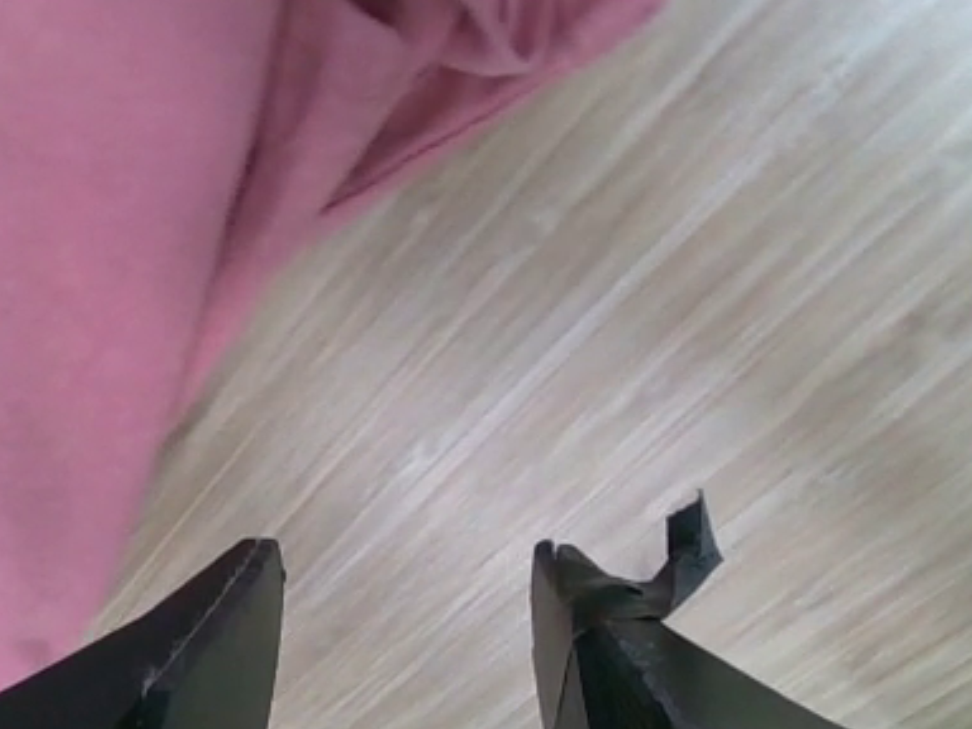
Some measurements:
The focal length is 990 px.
the pink cloth seen at (x=117, y=74) left/right of gripper	left
axial distance tip to the pink cloth seen at (x=117, y=74) (cm)	8.0
